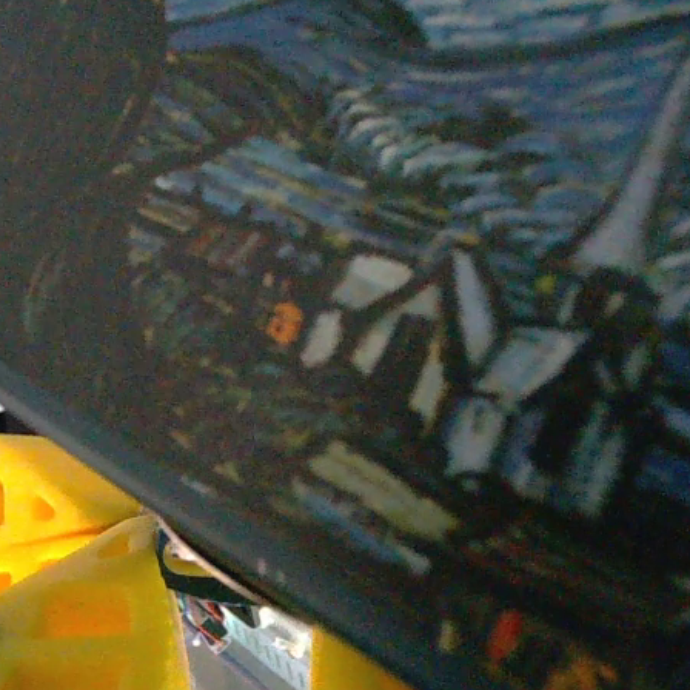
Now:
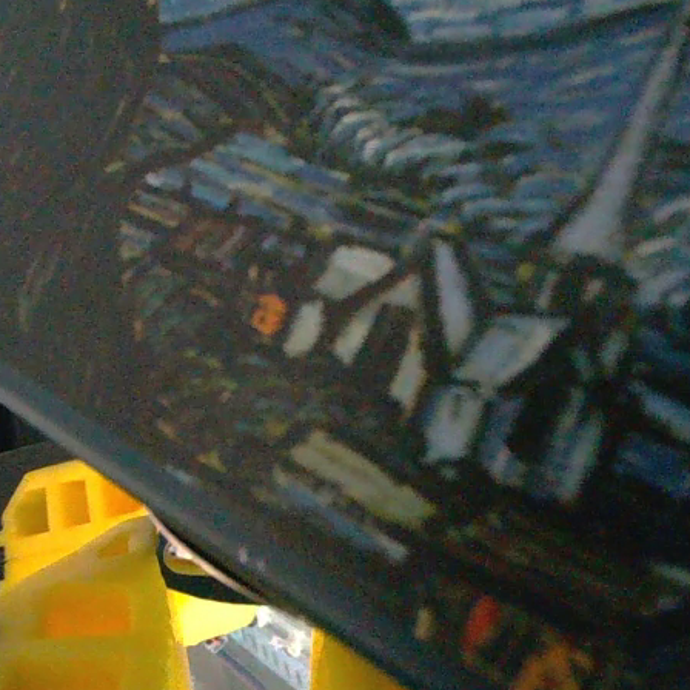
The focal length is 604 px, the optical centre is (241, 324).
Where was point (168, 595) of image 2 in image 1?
moved
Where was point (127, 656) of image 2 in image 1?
on the gripper
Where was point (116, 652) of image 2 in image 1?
on the gripper
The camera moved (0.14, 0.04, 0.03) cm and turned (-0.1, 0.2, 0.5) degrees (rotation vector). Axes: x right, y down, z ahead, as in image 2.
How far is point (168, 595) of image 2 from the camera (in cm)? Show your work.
In image 1: it moved, so can't triangulate
Estimated depth ~ 7.1 cm
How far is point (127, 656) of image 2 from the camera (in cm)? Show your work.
In image 1: it moves with the camera, so can't triangulate
Estimated depth ~ 5.9 cm
